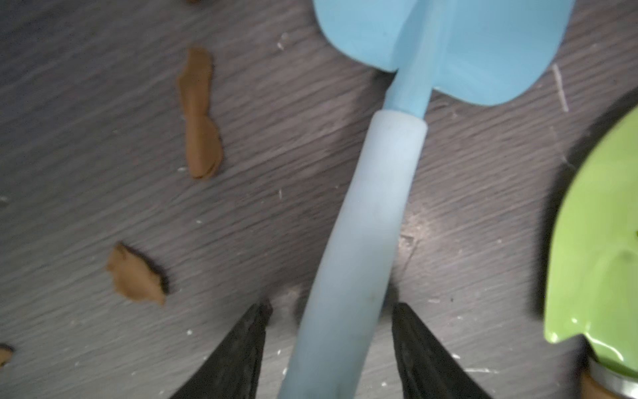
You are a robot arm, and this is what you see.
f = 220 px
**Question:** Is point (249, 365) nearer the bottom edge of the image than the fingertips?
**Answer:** yes

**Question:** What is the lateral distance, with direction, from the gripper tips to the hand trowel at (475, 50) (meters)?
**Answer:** right: 0.045 m

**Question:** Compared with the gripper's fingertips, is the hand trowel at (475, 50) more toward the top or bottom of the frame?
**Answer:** top

